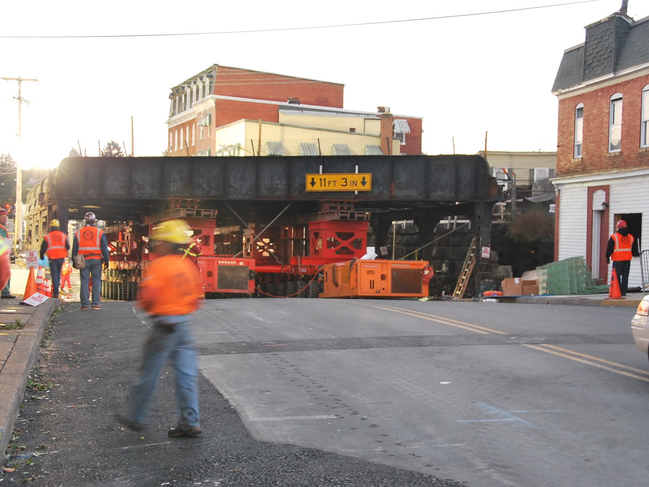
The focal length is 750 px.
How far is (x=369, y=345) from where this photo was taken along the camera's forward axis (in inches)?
408

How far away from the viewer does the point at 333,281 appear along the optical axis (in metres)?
25.3

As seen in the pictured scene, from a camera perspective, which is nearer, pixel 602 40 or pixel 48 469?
pixel 48 469

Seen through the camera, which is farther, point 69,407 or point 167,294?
point 69,407

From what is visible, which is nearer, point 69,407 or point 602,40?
point 69,407

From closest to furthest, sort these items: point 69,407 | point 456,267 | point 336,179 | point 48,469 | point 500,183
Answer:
point 48,469 < point 69,407 < point 336,179 < point 456,267 < point 500,183

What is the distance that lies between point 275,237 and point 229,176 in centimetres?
573

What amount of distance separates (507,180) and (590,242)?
982 cm

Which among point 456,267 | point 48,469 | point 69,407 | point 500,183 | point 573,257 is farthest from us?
point 500,183

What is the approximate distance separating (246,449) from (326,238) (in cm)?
2288

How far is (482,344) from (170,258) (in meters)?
5.86

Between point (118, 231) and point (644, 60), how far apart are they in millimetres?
29953

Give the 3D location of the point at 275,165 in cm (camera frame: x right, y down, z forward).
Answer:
(-192, -309, 2954)

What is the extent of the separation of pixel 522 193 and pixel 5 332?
36174 millimetres

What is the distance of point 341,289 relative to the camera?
2466cm

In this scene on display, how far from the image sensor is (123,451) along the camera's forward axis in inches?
219

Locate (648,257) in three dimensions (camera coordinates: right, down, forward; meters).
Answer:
(8.63, 0.38, 20.02)

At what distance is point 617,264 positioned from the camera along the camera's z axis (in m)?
18.9

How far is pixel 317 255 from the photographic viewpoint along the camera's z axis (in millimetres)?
28343

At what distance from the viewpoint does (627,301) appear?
59.5ft

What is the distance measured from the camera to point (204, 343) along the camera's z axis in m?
10.6

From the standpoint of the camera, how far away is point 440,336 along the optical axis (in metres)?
11.2

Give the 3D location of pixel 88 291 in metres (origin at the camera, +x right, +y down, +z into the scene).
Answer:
(-5.06, 1.03, 15.94)
